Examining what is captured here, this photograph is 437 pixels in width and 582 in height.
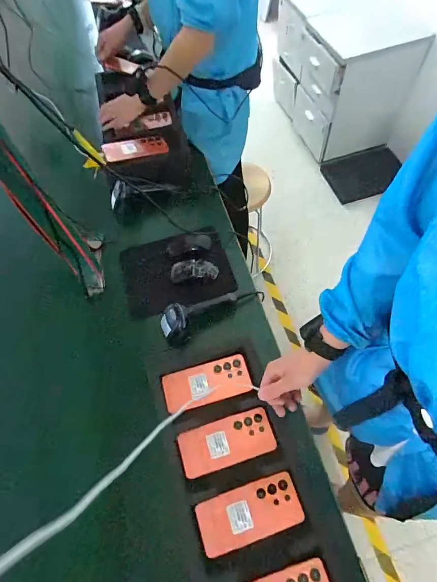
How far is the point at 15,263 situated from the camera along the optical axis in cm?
59.6

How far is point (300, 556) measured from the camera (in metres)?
0.538

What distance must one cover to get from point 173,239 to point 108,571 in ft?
2.194

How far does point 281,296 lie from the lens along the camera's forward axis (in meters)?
1.696

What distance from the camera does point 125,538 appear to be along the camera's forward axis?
1.737 ft

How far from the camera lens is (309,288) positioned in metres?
1.716

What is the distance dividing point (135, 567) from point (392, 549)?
1.085m

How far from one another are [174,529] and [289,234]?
1.565 metres

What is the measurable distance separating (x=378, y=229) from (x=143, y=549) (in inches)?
23.47

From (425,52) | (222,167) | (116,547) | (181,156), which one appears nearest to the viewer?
(116,547)

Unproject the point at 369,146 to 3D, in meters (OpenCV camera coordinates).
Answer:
(0.947, -0.909, 2.072)

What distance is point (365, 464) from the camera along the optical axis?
0.680 metres

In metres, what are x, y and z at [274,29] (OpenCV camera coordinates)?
(0.379, -1.764, 2.224)

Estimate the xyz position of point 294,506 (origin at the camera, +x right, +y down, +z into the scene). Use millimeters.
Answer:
(132, 370, 567)

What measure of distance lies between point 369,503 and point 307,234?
140.3 centimetres

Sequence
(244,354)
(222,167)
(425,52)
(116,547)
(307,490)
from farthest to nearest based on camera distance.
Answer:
(425,52)
(222,167)
(244,354)
(307,490)
(116,547)

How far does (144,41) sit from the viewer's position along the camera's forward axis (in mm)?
1350

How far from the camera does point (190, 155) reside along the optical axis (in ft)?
3.362

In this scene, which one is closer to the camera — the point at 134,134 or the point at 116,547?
the point at 116,547

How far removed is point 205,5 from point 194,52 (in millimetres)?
113

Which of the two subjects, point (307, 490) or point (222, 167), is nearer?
point (307, 490)

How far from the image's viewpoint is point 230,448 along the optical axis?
61.2cm

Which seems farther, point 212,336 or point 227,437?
point 212,336
